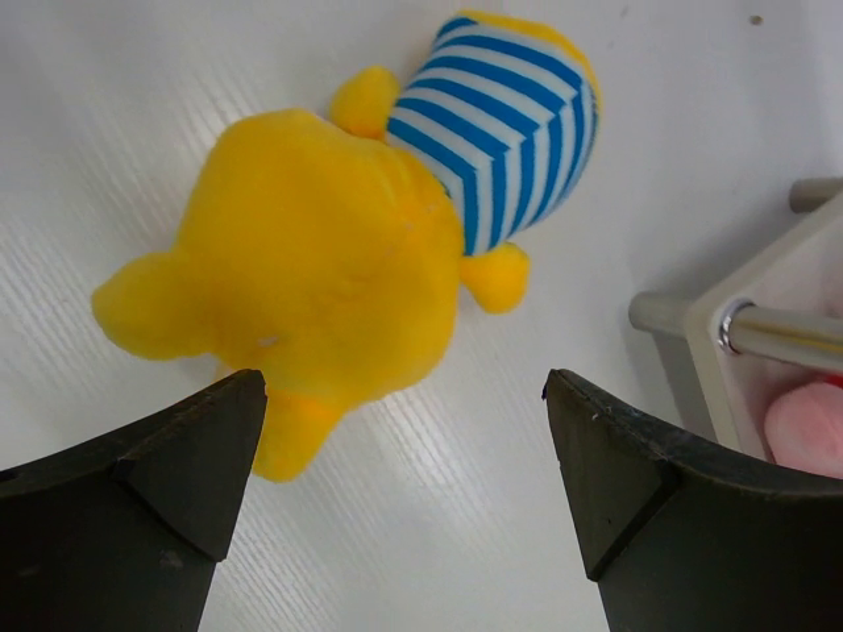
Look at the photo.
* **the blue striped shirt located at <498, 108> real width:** 6.6 centimetres
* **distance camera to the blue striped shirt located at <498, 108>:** 17.8 centimetres
